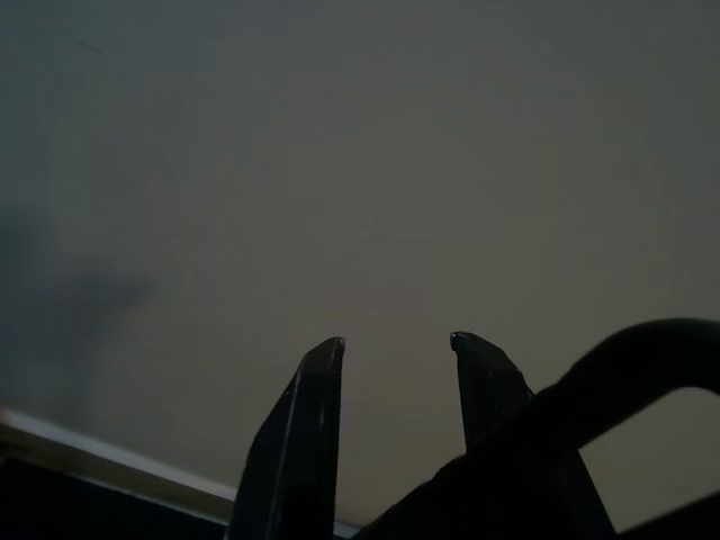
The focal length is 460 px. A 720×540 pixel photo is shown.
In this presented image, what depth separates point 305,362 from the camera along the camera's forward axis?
95 mm

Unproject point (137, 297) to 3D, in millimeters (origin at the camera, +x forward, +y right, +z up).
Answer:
(325, -158, -24)

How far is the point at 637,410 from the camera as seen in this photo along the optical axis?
64 millimetres

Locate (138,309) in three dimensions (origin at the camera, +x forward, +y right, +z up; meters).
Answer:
(0.333, -0.161, -0.033)

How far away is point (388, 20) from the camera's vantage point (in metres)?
0.201

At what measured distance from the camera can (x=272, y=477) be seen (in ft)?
0.225

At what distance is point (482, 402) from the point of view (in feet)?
0.273

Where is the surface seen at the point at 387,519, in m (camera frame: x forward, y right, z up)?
(0.067, 0.004, -0.038)

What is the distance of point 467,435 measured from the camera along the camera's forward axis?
85 mm

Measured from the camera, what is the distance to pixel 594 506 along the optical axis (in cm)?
6.6

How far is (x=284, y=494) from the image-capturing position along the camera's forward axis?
6.6 cm

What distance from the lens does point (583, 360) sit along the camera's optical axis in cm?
7.0
